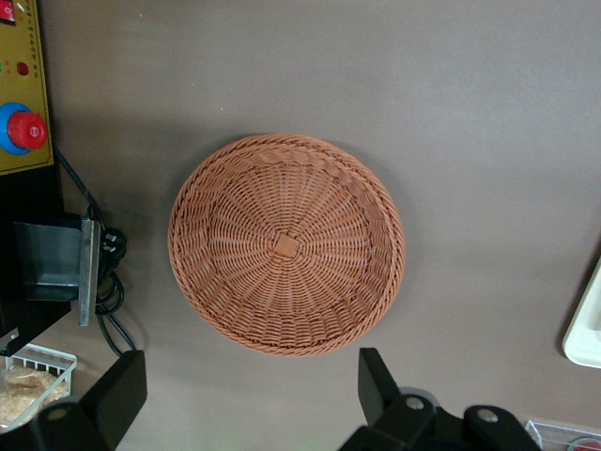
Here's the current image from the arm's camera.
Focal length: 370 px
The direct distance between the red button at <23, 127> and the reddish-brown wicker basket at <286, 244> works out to 330 millimeters.
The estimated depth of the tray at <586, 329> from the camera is 492 millimeters.
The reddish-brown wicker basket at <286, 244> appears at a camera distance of 485 millimeters.
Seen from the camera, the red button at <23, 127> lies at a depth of 405 millimeters.
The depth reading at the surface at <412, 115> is 428 millimeters.
